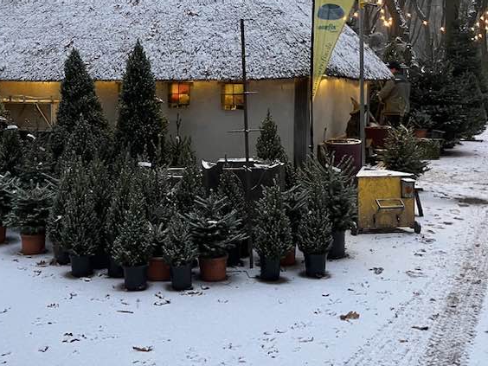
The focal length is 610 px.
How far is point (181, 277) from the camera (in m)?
6.547
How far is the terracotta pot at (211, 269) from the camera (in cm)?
681.6
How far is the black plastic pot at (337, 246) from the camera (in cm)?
764.8
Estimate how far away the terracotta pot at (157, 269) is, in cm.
684.8
